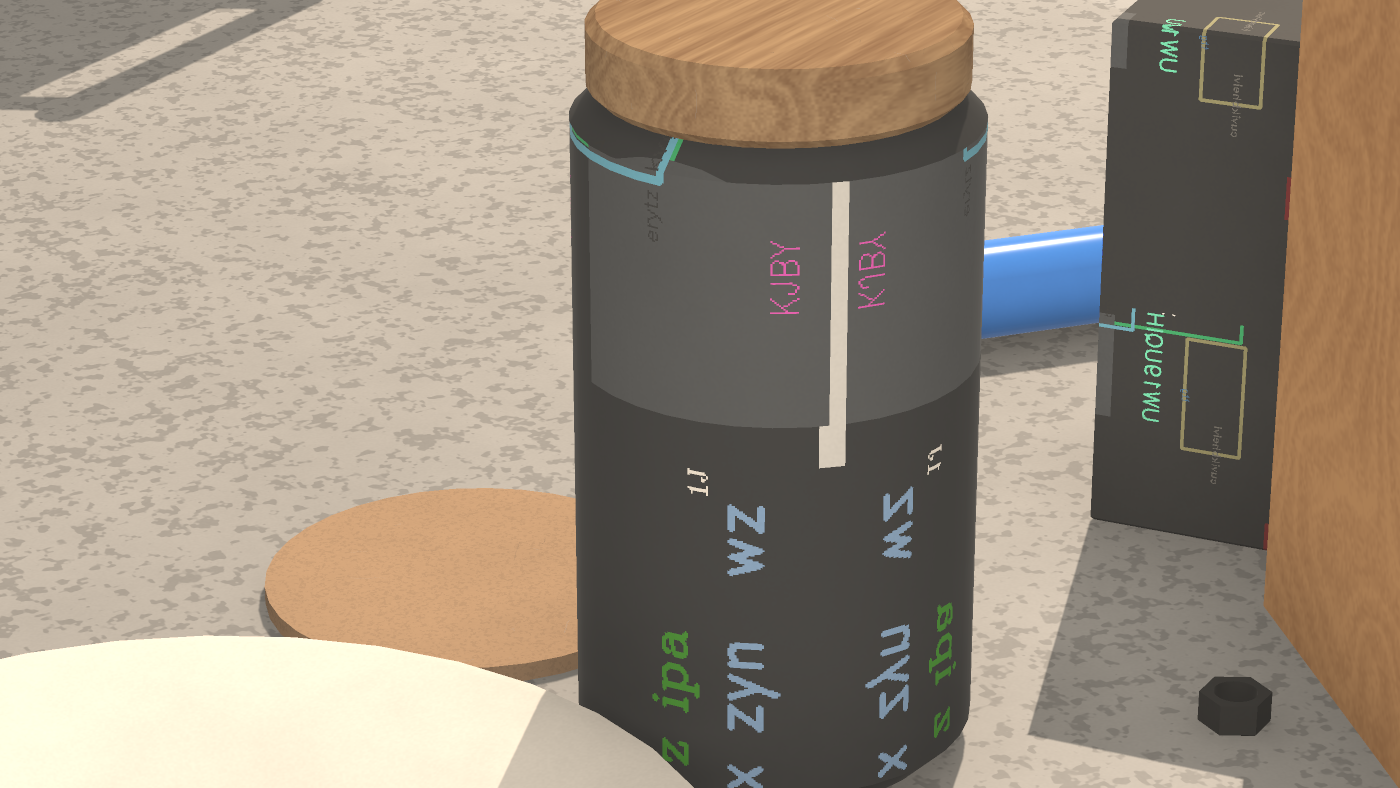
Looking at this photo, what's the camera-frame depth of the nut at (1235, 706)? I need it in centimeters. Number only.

74.8

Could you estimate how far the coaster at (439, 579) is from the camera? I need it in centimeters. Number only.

80.8

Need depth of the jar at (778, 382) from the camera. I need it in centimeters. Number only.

68.2

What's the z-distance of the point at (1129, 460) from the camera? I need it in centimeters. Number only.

83.5

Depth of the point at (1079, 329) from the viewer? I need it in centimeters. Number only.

95.0

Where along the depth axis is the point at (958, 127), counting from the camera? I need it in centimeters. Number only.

68.7

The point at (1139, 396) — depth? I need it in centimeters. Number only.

82.8

